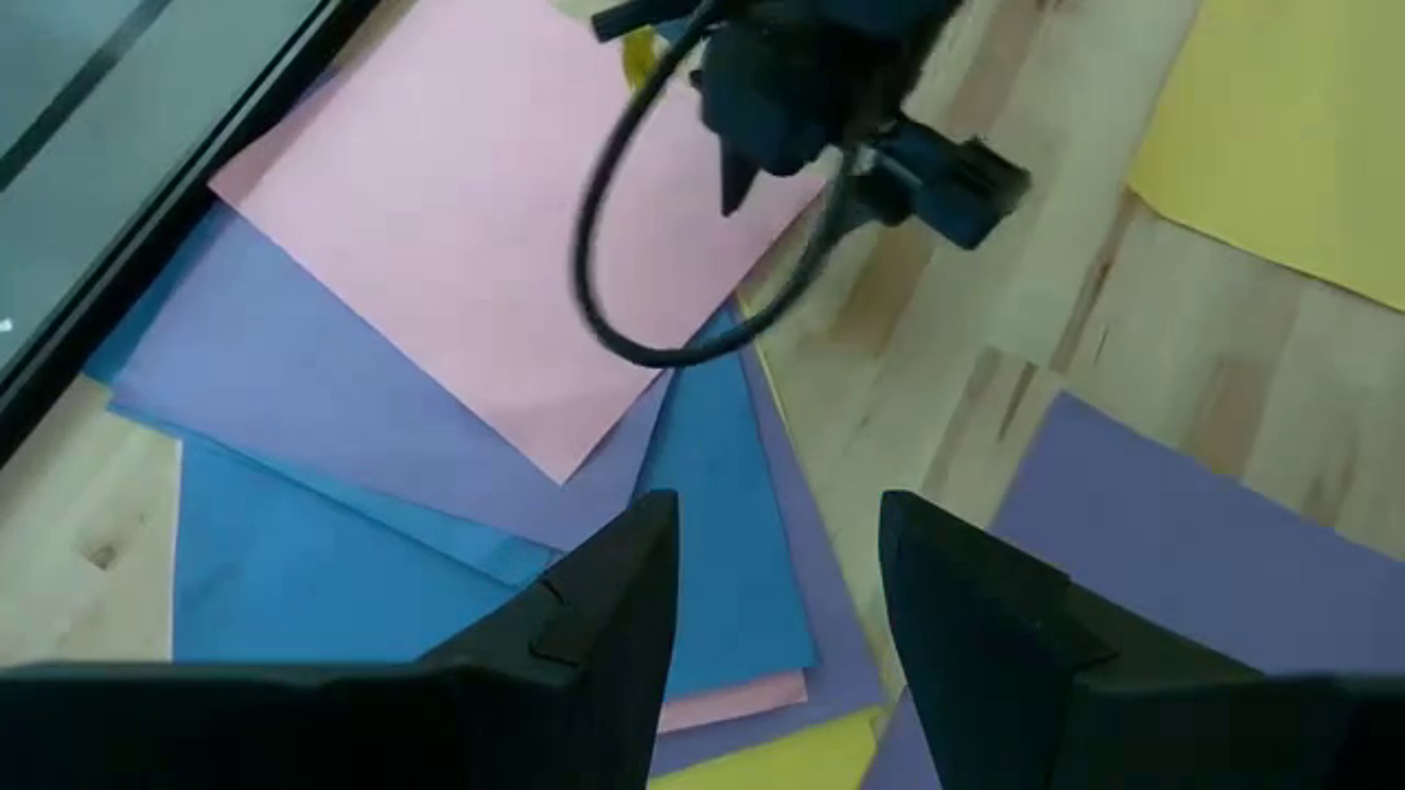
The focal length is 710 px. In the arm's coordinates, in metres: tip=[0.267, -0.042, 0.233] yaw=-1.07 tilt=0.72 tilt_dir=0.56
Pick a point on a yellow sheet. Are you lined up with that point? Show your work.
Yellow sheet: pixel (1269, 161)
Spot straight below the gripper: (761, 624)
Error right in the picture ≈ 0.287 m
Error up in the picture ≈ 0.239 m
Picture right, in the arm's axes = (cos(yaw), sin(yaw)) = (cos(-1.07), sin(-1.07)) = (0.480, -0.877)
Picture up, in the arm's axes = (-sin(yaw), cos(yaw)) = (0.877, 0.480)
Move = error right · picture right + error up · picture up = 0.287 · (0.480, -0.877) + 0.239 · (0.877, 0.480) = (0.347, -0.137) m
New position = tip + move = (0.267, -0.042) + (0.347, -0.137) = (0.614, -0.179) m
Distance to move = √(0.347² + (-0.137)²) = 0.373 m
Lined up (within 0.02 m)? 0.373 ≥ 0.02, so no
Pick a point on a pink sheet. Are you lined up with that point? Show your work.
Pink sheet: pixel (418, 189)
Spot straight below the gripper: (761, 624)
Error right in the picture ≈ -0.200 m
Error up in the picture ≈ 0.252 m
Picture right, in the arm's axes = (cos(yaw), sin(yaw)) = (cos(-1.07), sin(-1.07)) = (0.480, -0.877)
Picture up, in the arm's axes = (-sin(yaw), cos(yaw)) = (0.877, 0.480)
Move = error right · picture right + error up · picture up = -0.200 · (0.480, -0.877) + 0.252 · (0.877, 0.480) = (0.125, 0.296) m
New position = tip + move = (0.267, -0.042) + (0.125, 0.296) = (0.392, 0.254) m
Distance to move = √(0.125² + 0.296²) = 0.321 m
Lined up (within 0.02 m)? 0.321 ≥ 0.02, so no
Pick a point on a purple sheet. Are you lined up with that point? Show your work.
Purple sheet: pixel (260, 369)
Spot straight below the gripper: (761, 624)
Error right in the picture ≈ -0.279 m
Error up in the picture ≈ 0.139 m
Picture right, in the arm's axes = (cos(yaw), sin(yaw)) = (cos(-1.07), sin(-1.07)) = (0.480, -0.877)
Picture up, in the arm's axes = (-sin(yaw), cos(yaw)) = (0.877, 0.480)
Move = error right · picture right + error up · picture up = -0.279 · (0.480, -0.877) + 0.139 · (0.877, 0.480) = (-0.012, 0.311) m
New position = tip + move = (0.267, -0.042) + (-0.012, 0.311) = (0.255, 0.269) m
Distance to move = √((-0.012)² + 0.311²) = 0.311 m
Lined up (within 0.02 m)? 0.311 ≥ 0.02, so no
